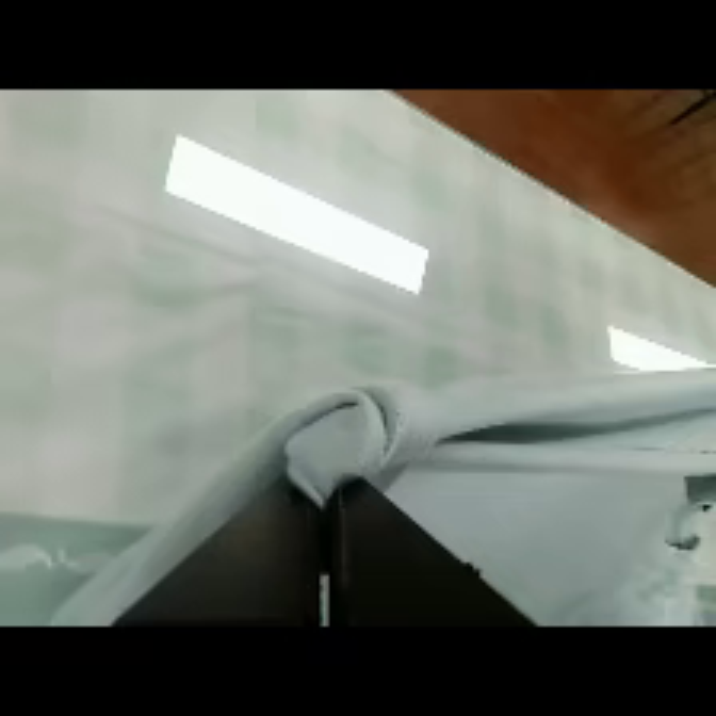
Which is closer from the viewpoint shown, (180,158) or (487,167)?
(180,158)

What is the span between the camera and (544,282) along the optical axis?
27.81 inches

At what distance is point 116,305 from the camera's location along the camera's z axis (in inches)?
16.46

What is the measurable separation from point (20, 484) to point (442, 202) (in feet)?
1.367

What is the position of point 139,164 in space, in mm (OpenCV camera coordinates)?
(-115, -122, 456)

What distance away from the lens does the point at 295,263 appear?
51.3 cm

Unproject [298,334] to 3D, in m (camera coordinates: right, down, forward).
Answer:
(-0.022, -0.023, 0.496)

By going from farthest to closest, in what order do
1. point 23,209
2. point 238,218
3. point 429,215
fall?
point 429,215 > point 238,218 > point 23,209

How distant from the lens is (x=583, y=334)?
72.2 centimetres

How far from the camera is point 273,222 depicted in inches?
20.10

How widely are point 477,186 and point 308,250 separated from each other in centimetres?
23.0

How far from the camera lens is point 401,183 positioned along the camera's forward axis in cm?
61.2

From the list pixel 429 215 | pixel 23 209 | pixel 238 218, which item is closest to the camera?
pixel 23 209

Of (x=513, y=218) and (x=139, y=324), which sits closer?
(x=139, y=324)

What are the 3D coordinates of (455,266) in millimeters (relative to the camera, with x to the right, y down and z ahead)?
(99, -84, 626)

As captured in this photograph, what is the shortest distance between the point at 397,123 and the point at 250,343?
0.887ft

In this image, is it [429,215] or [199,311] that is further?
[429,215]

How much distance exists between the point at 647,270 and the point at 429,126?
0.337 meters

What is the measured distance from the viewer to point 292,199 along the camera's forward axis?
528mm

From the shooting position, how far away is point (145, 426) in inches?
16.01

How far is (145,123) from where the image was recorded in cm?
46.7

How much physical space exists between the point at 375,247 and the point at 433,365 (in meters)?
0.098

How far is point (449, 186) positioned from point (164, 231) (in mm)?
291
